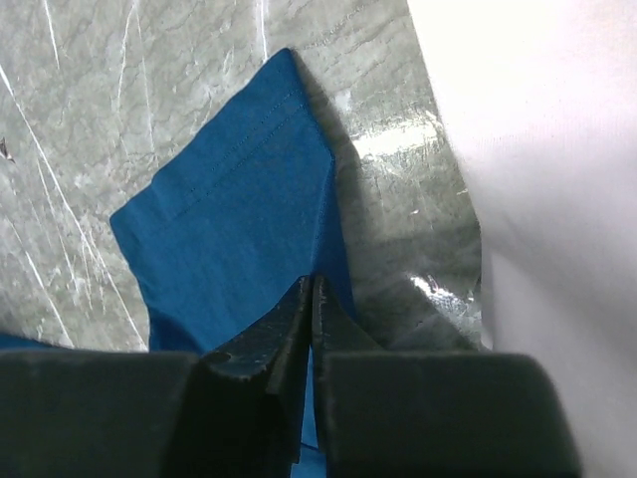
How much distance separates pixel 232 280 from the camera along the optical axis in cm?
20.4

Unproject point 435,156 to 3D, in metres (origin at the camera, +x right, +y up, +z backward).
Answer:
(0.038, 0.028, -0.136)

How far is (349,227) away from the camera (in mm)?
162

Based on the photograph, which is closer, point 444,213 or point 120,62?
point 444,213

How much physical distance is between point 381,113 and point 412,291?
7.0 centimetres

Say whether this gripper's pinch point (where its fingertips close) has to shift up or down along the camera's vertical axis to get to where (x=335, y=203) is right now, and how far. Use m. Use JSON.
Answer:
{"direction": "up", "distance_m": 0.032}

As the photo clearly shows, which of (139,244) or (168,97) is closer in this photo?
(168,97)

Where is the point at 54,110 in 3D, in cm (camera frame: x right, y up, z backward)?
(-16.8, 7.8, -23.9)

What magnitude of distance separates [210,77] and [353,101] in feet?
0.23

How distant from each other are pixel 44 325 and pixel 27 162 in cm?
15.9

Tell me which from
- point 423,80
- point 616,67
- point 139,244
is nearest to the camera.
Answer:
point 616,67

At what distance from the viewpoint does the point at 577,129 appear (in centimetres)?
7.8

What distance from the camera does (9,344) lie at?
0.40 m

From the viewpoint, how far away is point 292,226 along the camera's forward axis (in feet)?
0.57

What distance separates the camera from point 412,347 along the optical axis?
166 millimetres

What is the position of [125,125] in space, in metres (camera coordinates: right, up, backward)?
(-0.109, 0.060, -0.211)

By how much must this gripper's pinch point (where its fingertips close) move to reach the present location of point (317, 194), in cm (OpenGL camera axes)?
(0.1, 3.6, -1.2)

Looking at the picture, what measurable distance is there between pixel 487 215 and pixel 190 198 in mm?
147

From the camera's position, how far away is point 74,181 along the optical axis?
0.25 meters

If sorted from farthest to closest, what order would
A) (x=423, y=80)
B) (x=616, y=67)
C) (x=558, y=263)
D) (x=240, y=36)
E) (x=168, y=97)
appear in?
(x=168, y=97)
(x=240, y=36)
(x=423, y=80)
(x=558, y=263)
(x=616, y=67)

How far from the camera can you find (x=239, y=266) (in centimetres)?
19.8

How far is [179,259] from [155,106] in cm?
8.2

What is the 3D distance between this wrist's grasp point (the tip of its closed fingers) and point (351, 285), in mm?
27

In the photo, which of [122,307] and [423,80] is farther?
[122,307]

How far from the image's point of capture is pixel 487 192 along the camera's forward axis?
99 millimetres

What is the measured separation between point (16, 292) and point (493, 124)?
0.43 metres

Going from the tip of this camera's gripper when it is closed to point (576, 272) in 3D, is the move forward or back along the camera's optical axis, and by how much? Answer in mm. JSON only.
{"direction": "back", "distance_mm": 58}
